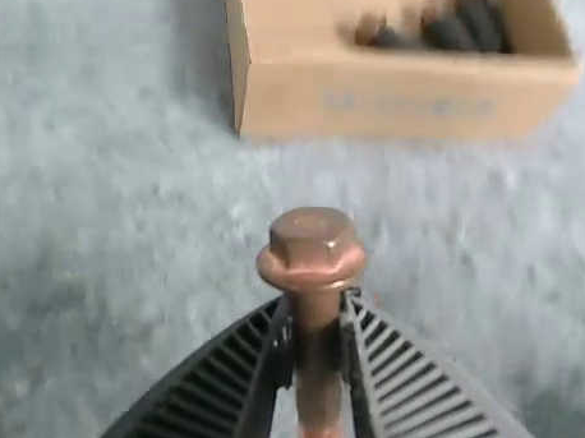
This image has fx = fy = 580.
> How far is it from point <44, 360> over to point <226, 3> in inches? No need to be exact. Spell it out.
eight inches
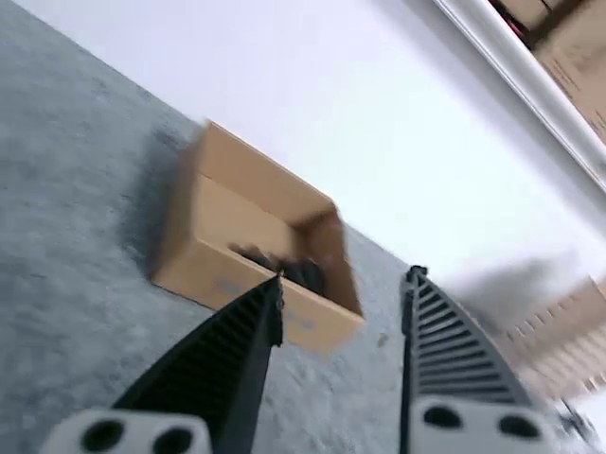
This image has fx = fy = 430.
> How far is it from point <501, 397> over to point <311, 23> in inches? No need to be exact. Spell it out.
fifteen inches
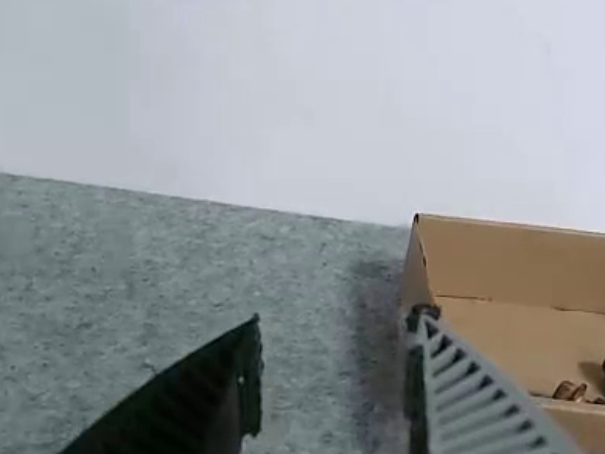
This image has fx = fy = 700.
> How far is it from point <545, 34> over to point <31, 179> in inches? No need to be exact. Spell it out.
fourteen inches
